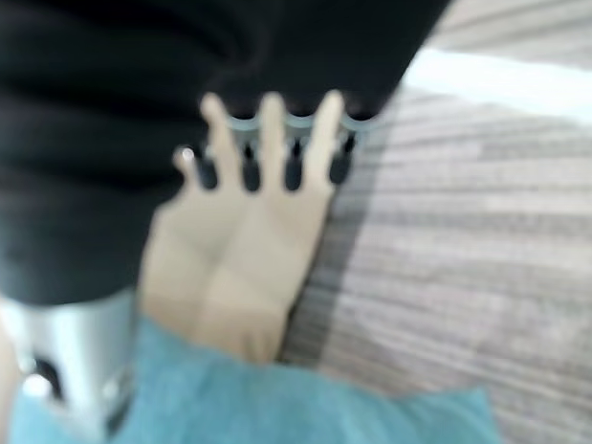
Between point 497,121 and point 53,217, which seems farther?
point 497,121

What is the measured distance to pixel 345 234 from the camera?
1.597 ft

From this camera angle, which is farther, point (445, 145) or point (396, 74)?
point (445, 145)

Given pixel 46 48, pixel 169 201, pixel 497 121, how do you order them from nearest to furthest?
pixel 46 48 < pixel 169 201 < pixel 497 121

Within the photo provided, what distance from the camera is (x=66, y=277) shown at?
0.191 feet

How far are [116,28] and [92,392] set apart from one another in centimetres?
7.8

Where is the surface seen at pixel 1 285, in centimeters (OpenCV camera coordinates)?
(-5.8, 1.3, 5.6)

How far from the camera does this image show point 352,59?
0.077 m

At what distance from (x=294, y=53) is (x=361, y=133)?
0.054 m

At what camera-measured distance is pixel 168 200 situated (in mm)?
67

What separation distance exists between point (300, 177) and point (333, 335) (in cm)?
32.0

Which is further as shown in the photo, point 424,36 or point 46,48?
point 424,36

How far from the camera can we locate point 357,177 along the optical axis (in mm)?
534

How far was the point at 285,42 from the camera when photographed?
70 millimetres

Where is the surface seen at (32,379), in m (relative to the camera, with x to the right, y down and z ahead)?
(-0.061, 0.036, 0.065)

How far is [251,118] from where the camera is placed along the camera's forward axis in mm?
115

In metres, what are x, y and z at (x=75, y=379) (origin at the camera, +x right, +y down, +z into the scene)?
(-0.052, 0.037, 0.066)

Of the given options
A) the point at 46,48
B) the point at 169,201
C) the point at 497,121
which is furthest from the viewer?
the point at 497,121

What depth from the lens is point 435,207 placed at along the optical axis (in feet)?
1.418

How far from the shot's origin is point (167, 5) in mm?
48

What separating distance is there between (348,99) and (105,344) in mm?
94

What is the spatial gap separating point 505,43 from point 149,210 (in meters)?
0.610
